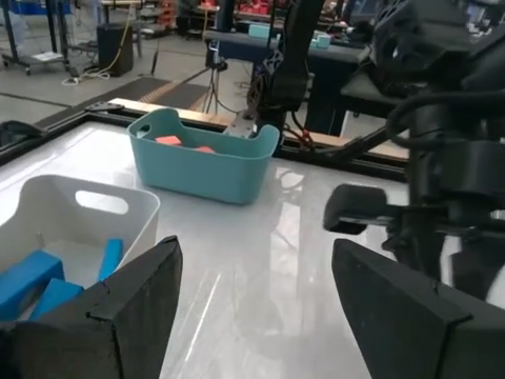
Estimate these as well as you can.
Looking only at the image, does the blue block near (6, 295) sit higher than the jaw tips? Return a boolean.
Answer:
False.
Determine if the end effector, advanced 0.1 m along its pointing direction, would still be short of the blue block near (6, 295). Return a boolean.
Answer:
True
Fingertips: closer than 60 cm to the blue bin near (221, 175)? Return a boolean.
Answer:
True
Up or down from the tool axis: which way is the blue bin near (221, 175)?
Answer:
Down.
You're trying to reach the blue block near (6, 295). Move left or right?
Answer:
Left.
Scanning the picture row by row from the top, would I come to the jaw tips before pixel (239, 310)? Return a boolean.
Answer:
True.
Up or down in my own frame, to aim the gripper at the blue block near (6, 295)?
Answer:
Down.
